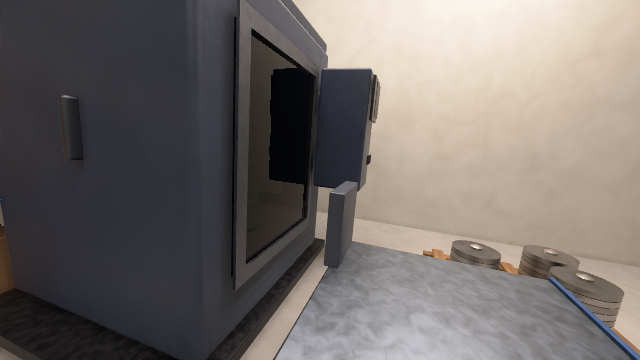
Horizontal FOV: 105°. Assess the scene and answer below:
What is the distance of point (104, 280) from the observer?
59.54 inches

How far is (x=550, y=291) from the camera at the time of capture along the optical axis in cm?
107.0

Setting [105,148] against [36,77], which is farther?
[36,77]

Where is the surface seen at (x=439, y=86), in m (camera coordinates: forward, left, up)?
(3.816, -1.844, 1.442)

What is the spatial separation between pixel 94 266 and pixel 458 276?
2064mm

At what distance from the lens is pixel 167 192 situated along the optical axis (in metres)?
1.24

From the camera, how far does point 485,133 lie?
371.5 centimetres

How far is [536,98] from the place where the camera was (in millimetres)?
3465

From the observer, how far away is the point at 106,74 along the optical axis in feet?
4.13

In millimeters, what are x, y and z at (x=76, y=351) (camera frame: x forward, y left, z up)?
(1439, 1416, -998)

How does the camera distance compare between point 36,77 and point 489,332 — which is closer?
point 489,332

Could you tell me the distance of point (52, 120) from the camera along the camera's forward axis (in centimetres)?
144.8

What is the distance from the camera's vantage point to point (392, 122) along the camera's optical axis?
4105 millimetres

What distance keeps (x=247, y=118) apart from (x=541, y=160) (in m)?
4.18

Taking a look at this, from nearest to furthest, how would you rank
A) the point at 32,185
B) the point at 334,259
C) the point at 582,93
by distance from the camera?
the point at 334,259 → the point at 32,185 → the point at 582,93

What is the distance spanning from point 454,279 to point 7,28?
9.205ft

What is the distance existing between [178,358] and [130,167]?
1.10 metres

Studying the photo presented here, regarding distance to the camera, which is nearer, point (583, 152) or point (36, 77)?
point (36, 77)

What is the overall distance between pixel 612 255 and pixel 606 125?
1.81 m

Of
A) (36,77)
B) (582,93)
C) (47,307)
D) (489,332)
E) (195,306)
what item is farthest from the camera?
(582,93)

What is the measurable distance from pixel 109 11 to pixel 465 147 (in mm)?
4205

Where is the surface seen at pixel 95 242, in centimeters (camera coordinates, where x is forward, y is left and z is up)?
(148.6, 134.9, -37.5)

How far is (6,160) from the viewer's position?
1662 millimetres
